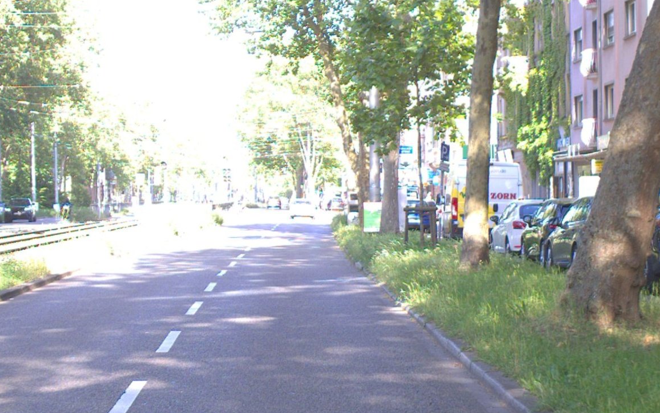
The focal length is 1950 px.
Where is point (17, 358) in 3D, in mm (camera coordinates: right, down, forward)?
(-2877, 1392, 17895)

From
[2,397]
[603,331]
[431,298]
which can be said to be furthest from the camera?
[431,298]

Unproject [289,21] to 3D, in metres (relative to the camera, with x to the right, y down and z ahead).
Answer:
(-1.43, -6.41, 68.24)

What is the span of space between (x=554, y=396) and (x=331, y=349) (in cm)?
563

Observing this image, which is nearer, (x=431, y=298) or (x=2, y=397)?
(x=2, y=397)

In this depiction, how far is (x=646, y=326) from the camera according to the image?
18.7 metres

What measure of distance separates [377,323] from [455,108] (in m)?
19.0

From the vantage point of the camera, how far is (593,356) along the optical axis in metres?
15.2

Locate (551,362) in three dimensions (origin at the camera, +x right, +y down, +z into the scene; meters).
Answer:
(1.75, 1.22, 15.40)

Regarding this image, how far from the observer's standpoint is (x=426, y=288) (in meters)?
26.7

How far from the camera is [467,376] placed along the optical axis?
1669 centimetres

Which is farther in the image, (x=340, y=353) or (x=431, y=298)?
(x=431, y=298)

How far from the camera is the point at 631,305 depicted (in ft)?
62.2

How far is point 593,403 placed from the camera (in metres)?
12.6

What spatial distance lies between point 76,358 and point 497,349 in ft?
12.8

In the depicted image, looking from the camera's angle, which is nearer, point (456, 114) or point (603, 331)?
point (603, 331)

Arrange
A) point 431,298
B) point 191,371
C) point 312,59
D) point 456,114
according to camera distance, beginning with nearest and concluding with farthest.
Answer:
point 191,371 < point 431,298 < point 456,114 < point 312,59

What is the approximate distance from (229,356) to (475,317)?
302cm

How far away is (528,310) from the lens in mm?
20670

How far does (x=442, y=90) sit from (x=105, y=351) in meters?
24.9

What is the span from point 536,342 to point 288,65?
196ft

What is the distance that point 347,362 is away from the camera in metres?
17.8

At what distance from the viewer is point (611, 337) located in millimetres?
17670
